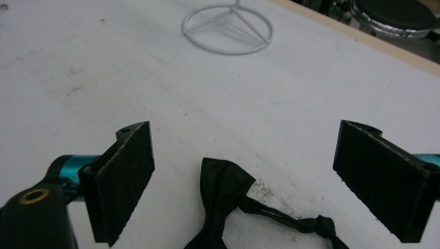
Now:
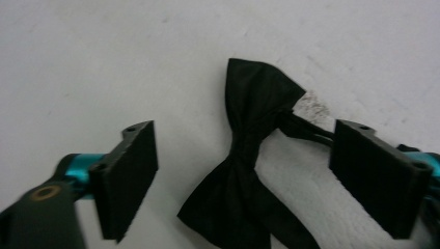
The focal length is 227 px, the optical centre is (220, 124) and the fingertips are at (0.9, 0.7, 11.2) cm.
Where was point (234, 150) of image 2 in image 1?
[206, 223]
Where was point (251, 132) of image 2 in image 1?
[219, 209]
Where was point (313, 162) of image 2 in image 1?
[264, 232]
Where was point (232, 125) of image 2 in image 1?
[205, 204]
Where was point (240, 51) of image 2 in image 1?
[210, 152]
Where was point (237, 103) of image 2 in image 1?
[208, 188]
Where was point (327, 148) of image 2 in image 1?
[274, 221]
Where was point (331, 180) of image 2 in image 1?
[278, 244]
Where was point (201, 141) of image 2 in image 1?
[183, 219]
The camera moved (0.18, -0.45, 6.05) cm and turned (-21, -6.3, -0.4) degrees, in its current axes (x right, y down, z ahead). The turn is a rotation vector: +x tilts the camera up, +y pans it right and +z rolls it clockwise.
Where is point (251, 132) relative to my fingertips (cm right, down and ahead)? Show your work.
Same point in image 1: (219, 209)
Lens distortion: small, but the parallax is too slight for a reliable depth
Depth ≈ 12.0 cm
Right of the camera = (x - centre x) · depth / focal length = (251 - 220) · 12.0 / 227 = 1.6 cm
Down from the camera = (y - centre y) · depth / focal length = (132 - 124) · 12.0 / 227 = 0.4 cm
From the fingertips = (right, down, depth) - fingertips = (1.6, 0.4, 12.0) - (0.9, 0.7, 11.2) = (0.7, -0.3, 0.8) cm
Would the fingertips close on that exact spot? maybe
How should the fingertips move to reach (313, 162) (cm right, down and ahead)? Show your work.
Same point in image 1: (264, 232)
Lens distortion: small
Without the rotation = (264, 232) rotated by (21, 6.3, 0.4) degrees = (285, 143)
Parallax in x = 285 - 313 = -28 px
Pixels from centre = 285 - 220 = 65 px
Depth = (focal length · move right - pixels from centre · move ahead) / parallax = (227 · 0.18 - 65 · 6.05) / (-28) = (40.86 - 393.25) / (-28) = -352.39 / (-28) = 12.6 cm
Right of the camera = (x - centre x) · depth / focal length = (313 - 220) · 12.6 / 227 = 5.2 cm
Down from the camera = (y - centre y) · depth / focal length = (162 - 124) · 12.6 / 227 = 2.1 cm
From the fingertips = (right, down, depth) - fingertips = (5.2, 2.1, 12.6) - (0.9, 0.7, 11.2) = (4.3, 1.4, 1.4) cm
Would the fingertips close on that exact spot? no
